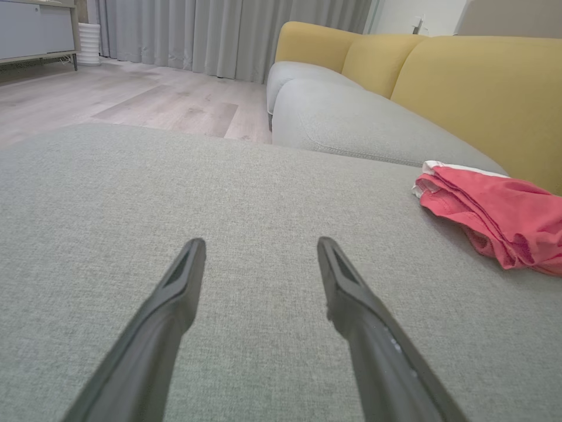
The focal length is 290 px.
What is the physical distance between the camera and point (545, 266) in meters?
0.264

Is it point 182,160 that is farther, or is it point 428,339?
point 182,160

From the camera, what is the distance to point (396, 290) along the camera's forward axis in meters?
0.216

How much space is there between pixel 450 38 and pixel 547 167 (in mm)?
899

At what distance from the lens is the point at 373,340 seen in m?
0.068

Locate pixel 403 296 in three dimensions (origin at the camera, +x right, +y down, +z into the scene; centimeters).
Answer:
(9.0, 6.3, 21.3)

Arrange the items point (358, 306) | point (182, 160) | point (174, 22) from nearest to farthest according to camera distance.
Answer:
point (358, 306) < point (182, 160) < point (174, 22)

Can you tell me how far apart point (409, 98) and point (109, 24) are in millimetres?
3503

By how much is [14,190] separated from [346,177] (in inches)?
13.77

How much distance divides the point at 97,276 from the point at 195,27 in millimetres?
3892

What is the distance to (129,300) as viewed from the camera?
167mm

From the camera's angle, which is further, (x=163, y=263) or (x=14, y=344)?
(x=163, y=263)

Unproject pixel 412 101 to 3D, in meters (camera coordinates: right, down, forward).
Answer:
(0.632, -0.529, 1.443)

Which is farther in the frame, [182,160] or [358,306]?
[182,160]

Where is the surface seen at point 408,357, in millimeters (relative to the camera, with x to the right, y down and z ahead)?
(28, 32, 62)

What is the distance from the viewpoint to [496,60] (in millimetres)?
953

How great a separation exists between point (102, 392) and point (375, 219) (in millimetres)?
275

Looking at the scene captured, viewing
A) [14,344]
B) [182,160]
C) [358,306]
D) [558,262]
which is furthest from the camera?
[182,160]

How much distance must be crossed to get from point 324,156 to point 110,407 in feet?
1.428

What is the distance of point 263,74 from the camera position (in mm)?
3623

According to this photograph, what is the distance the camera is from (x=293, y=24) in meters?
2.621

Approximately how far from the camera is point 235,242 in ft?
0.742

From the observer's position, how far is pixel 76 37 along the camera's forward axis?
2.366m
